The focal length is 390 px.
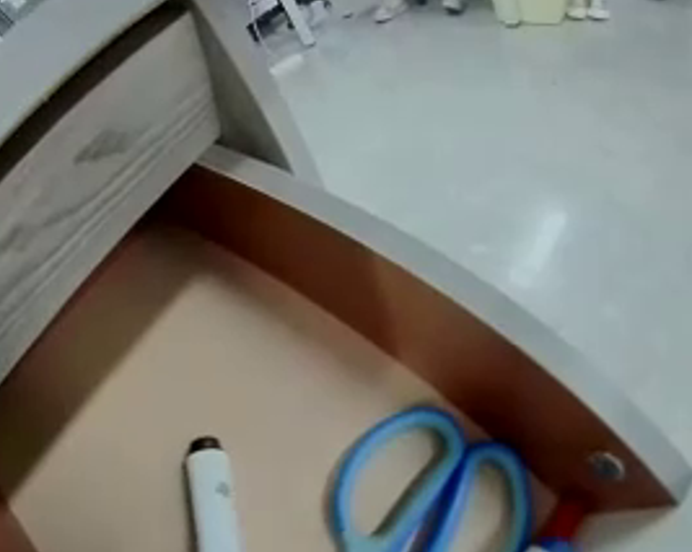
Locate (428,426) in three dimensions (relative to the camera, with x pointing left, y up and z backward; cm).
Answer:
(-2.9, -4.7, -13.1)

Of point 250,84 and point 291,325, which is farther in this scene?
point 291,325

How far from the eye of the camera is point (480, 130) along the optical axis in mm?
1303

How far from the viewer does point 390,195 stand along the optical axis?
3.822ft

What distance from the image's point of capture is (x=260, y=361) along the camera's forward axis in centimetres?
14.1

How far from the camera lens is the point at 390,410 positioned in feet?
0.44

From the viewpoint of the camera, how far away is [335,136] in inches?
58.83

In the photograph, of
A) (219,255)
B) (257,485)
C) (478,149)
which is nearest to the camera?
(257,485)

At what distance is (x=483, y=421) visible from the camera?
0.13m

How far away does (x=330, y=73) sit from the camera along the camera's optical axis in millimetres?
1993

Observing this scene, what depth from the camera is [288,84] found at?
2.04m

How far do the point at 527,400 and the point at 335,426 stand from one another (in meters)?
0.06

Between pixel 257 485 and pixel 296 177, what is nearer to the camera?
pixel 257 485

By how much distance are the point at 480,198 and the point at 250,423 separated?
104.0 cm

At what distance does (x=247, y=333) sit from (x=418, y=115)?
145.4 cm

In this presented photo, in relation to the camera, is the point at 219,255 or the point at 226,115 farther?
the point at 219,255

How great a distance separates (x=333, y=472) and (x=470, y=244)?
35.16 inches

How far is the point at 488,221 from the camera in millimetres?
1004

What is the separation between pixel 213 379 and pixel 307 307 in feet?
0.15

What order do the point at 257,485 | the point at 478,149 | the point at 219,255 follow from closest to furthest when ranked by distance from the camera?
the point at 257,485, the point at 219,255, the point at 478,149

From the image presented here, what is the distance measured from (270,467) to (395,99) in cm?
165.4

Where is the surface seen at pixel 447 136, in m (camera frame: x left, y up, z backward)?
(-0.312, 0.419, -1.322)

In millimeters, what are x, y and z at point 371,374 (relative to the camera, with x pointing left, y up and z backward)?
(-10, -33, -142)
